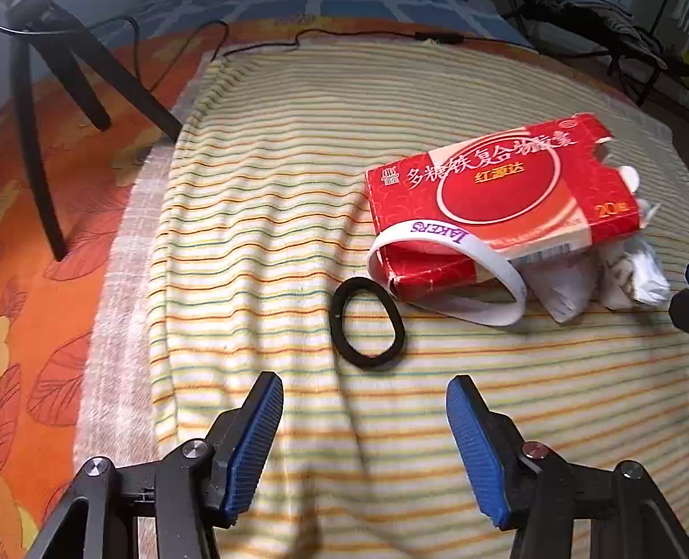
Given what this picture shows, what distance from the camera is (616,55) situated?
0.844 meters

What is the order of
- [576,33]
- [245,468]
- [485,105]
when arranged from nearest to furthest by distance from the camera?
[245,468], [485,105], [576,33]

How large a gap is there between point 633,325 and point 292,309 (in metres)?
0.206

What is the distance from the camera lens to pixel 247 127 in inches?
8.89

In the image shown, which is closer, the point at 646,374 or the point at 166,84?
the point at 646,374

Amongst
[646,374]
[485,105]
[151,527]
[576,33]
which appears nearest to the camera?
[151,527]

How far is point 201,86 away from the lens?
25.5 centimetres

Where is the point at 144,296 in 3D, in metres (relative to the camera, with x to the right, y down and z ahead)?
(-0.106, 0.008, 0.165)

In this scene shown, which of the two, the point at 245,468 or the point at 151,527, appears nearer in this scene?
the point at 245,468

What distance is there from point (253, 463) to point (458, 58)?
0.368 meters

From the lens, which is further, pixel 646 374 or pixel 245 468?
pixel 646 374

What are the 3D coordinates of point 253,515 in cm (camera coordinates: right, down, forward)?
(-3.8, 9.3, 11.4)

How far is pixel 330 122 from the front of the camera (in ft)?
0.748

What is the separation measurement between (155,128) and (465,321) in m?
0.279

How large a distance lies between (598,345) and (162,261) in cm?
24.4

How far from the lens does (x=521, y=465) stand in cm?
7.0

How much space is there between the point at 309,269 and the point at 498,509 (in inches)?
5.16

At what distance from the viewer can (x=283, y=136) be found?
220mm

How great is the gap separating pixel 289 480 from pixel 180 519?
78 millimetres

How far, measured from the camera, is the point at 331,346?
150mm

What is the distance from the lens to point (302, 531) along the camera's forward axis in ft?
0.372

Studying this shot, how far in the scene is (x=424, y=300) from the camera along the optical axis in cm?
16.6

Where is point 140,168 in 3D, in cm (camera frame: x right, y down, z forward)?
(-15.3, -8.4, 22.3)
